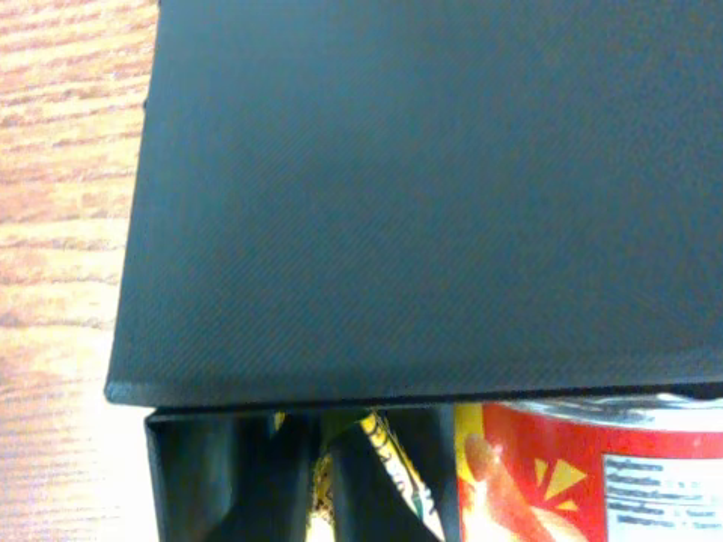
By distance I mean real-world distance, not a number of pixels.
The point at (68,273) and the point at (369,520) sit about 0.140 meters from each other.
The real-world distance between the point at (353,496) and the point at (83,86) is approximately 0.152 meters.
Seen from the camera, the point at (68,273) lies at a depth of 0.154 meters.
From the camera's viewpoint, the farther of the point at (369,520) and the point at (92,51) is the point at (92,51).
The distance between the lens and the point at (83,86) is 0.149 meters.
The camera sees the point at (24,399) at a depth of 0.157 meters.
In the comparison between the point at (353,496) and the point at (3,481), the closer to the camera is the point at (353,496).
